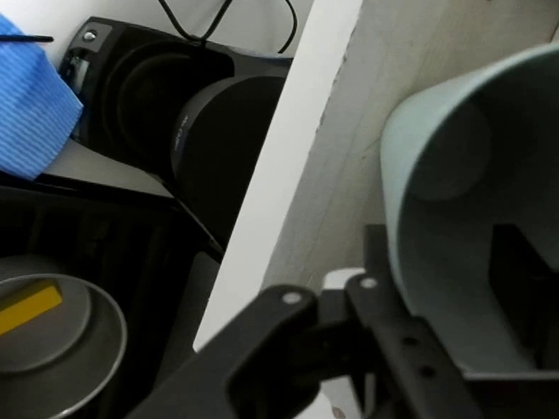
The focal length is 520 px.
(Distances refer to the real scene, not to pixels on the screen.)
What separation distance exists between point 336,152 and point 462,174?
2.93 inches

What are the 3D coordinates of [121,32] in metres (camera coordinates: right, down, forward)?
(-0.175, -0.200, 0.609)

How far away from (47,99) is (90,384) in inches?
13.29

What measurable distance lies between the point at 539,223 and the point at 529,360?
0.07 meters

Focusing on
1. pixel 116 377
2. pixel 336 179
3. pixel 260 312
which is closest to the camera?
pixel 260 312

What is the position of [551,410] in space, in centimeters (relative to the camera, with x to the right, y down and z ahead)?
(4.6, 3.4, 8.3)

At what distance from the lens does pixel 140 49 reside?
61.7 cm

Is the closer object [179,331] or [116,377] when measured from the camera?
[179,331]

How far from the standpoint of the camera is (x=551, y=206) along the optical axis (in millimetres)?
196

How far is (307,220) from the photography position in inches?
9.14

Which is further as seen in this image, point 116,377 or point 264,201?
point 116,377

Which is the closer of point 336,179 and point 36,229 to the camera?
point 336,179

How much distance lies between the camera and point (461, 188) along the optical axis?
259 millimetres

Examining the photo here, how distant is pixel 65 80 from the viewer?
62.3cm

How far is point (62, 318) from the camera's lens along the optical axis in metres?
0.69

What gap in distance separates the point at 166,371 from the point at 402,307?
2.067ft

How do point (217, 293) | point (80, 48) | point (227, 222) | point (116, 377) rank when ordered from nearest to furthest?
1. point (217, 293)
2. point (227, 222)
3. point (80, 48)
4. point (116, 377)

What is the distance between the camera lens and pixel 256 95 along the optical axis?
42.7 centimetres

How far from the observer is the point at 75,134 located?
63.0cm

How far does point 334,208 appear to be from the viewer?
23.7cm

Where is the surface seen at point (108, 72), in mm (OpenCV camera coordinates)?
(-189, -155, 612)

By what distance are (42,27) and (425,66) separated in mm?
514

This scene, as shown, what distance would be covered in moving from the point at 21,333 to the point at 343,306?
0.65 m
